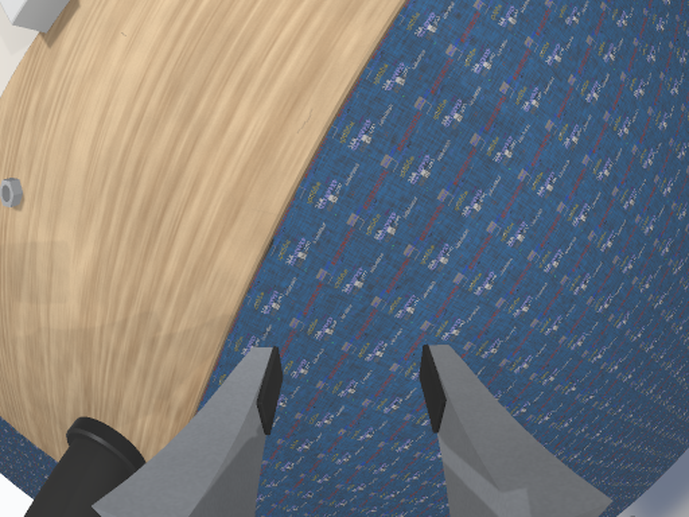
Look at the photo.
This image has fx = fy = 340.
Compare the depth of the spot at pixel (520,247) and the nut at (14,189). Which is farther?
the spot at pixel (520,247)
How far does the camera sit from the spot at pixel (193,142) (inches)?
about 6.2 in
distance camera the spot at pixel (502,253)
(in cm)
about 98.0 cm
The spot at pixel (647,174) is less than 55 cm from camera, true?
no
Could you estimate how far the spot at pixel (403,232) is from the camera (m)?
about 0.954 m
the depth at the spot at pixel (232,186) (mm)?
about 167 mm
